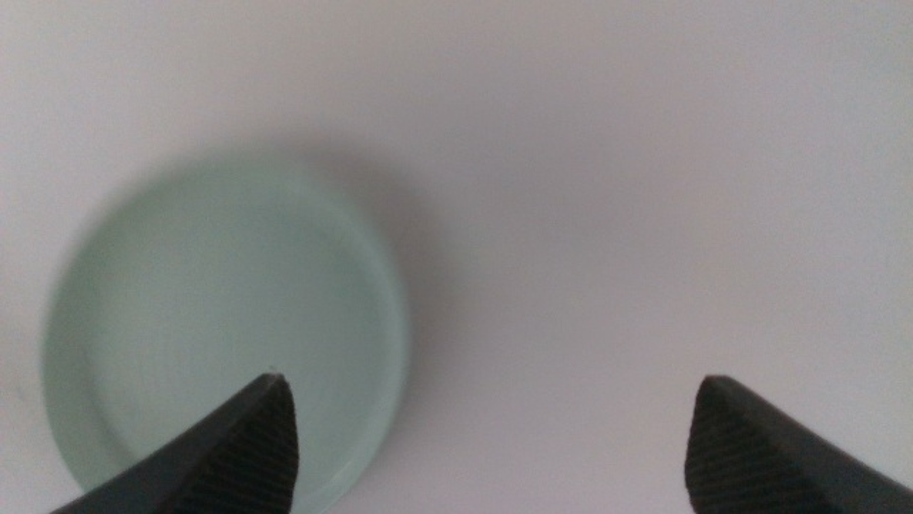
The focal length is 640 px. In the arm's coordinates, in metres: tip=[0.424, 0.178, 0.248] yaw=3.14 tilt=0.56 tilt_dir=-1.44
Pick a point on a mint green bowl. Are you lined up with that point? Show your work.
Mint green bowl: pixel (230, 283)
Going straight down, the gripper lands at: (504, 400)
Offset right in the picture ≈ -0.151 m
Offset up in the picture ≈ 0.063 m
Picture right, in the arm's axes = (cos(yaw), sin(yaw)) = (cos(3.14), sin(3.14)) = (-1.000, 0.002)
Picture up, in the arm's axes = (-sin(yaw), cos(yaw)) = (-0.002, -1.000)
Move = offset right * picture right + offset up * picture up = -0.151 * (-1.000, 0.002) + 0.063 * (-0.002, -1.000) = (0.151, -0.063) m
New position = tip + move = (0.424, 0.178) + (0.151, -0.063) = (0.575, 0.115) m
Length of the move = sqrt(0.151^2 + (-0.063)^2) = 0.164 m
Lined up (within 0.02 m)? 0.164 >= 0.02, so no
